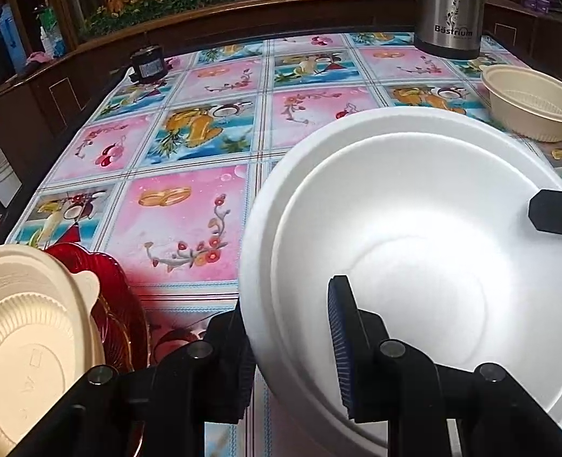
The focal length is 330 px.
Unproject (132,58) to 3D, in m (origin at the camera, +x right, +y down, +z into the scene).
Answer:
(-0.264, -0.290, 0.486)

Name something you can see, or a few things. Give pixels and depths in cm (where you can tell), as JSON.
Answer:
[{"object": "red plate", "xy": [117, 294], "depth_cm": 18.3}, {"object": "beige ribbed bowl", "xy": [536, 105]}]

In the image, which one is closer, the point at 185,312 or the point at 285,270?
the point at 285,270

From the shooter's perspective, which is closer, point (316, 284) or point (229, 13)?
point (316, 284)

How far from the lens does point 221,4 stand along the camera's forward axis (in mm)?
1062

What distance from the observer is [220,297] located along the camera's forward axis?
8.63 inches

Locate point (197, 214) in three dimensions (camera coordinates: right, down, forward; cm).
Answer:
(-7.0, -1.1, 27.6)

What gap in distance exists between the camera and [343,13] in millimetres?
1068

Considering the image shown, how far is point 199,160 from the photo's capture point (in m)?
0.327

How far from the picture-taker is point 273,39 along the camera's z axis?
0.568m

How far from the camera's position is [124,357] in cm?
16.5

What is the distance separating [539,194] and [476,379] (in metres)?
0.097

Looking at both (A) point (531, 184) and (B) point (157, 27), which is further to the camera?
(B) point (157, 27)

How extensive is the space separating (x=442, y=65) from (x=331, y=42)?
0.205m

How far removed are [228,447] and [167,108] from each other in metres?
0.414

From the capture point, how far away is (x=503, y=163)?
133 millimetres

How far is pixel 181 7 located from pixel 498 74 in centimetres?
120.6

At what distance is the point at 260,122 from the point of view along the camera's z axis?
36.5cm
